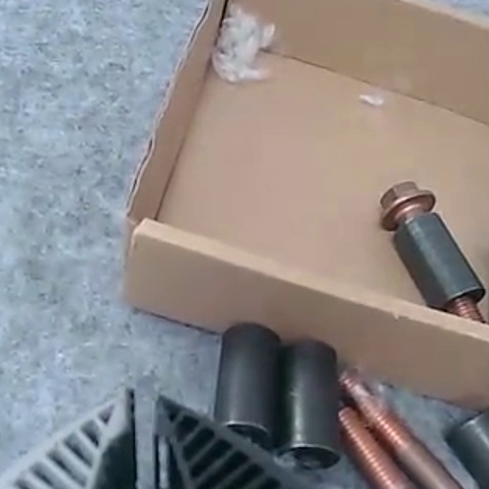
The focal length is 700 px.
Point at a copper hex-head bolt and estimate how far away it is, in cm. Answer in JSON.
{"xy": [433, 258], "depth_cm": 24.1}
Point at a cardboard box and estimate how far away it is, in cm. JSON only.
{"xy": [253, 207], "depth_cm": 25.5}
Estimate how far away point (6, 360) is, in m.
0.21
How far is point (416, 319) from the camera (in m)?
0.19
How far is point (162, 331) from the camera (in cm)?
22.1
